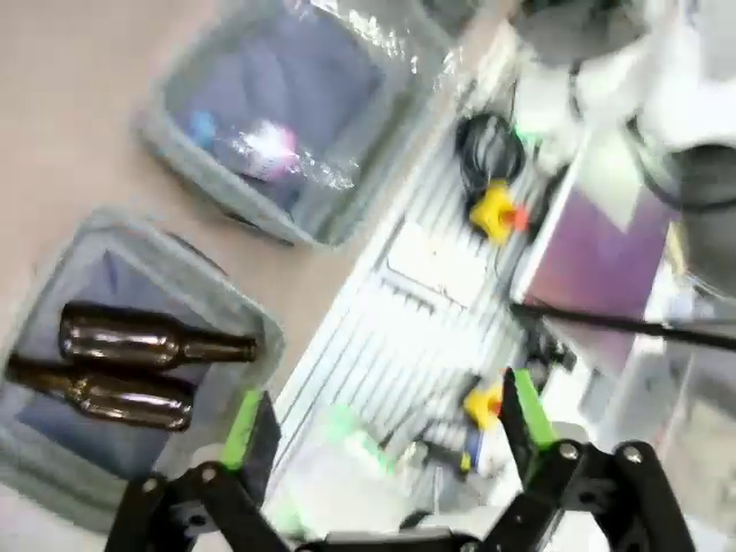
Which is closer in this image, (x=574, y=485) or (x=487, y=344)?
(x=574, y=485)

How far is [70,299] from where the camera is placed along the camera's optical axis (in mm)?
327

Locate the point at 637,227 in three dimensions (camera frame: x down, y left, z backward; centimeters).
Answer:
(-13.7, -66.9, -88.1)

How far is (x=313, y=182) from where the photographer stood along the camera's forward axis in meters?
0.414

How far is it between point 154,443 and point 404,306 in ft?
1.447

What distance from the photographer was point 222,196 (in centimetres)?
33.9

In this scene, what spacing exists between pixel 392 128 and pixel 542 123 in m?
0.465

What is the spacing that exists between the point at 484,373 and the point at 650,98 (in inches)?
23.87

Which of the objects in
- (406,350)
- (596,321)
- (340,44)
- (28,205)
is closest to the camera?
(28,205)

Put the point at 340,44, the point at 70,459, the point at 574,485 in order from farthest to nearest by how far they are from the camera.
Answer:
the point at 340,44 → the point at 70,459 → the point at 574,485

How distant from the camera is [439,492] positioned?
775 millimetres

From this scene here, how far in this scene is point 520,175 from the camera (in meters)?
0.783

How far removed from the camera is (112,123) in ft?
1.089

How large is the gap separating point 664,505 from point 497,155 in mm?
775

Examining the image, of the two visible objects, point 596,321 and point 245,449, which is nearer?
point 245,449

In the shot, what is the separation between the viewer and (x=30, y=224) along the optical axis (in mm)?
302

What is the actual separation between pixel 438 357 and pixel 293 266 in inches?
15.35

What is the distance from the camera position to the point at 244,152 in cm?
39.0

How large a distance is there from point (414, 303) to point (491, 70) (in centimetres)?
49.5

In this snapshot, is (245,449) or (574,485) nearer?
(574,485)

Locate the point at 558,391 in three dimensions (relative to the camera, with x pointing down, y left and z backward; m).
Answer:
(0.236, -0.411, -0.818)

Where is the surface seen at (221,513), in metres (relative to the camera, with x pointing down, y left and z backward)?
(0.054, 0.034, -0.083)

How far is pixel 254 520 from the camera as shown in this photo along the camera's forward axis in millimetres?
80
